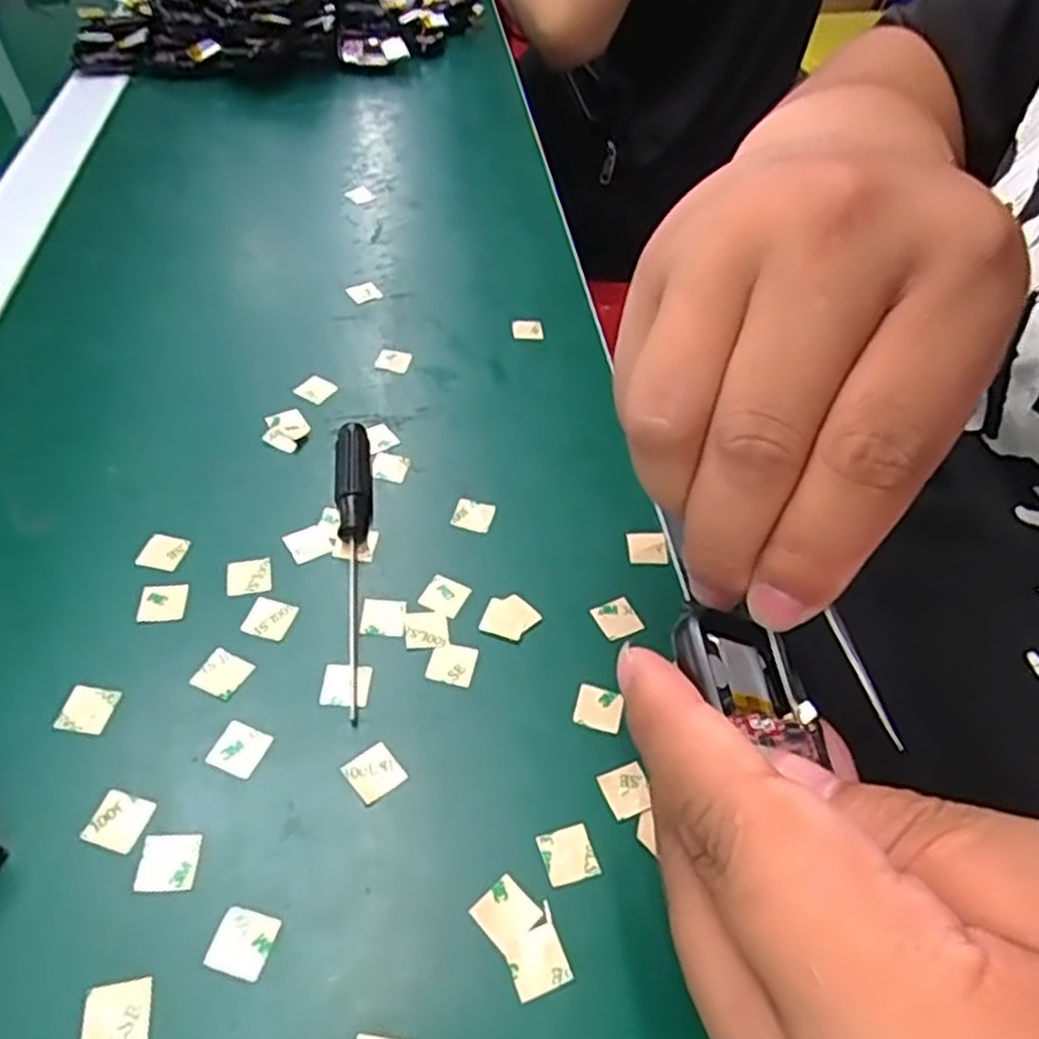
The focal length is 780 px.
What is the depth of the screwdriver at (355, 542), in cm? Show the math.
Edges: (353, 423), (353, 724)
True size across the line of sight ≈ 11.3 cm
Apparent size = 724 - 423 = 301 px
Distance from the camera = focal length × true size / apparent size = 780 × 11.3 / 301 = 29.3 cm
